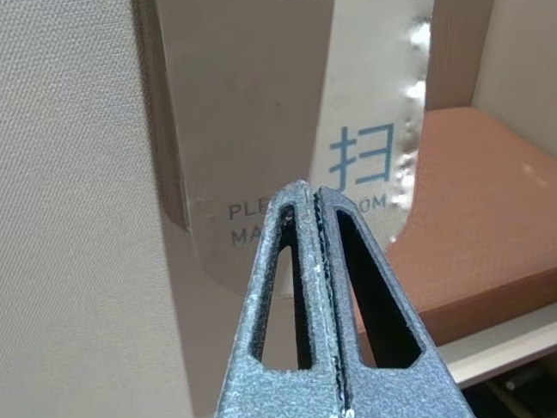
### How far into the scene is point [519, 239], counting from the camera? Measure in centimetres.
Approximately 78 centimetres.

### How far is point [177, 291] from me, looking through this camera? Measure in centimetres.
Depth: 30 centimetres.

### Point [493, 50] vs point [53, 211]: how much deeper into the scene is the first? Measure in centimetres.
Roughly 80 centimetres farther from the camera.

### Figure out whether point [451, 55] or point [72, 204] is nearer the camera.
The nearer one is point [72, 204].

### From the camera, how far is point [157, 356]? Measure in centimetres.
The depth is 32 centimetres.

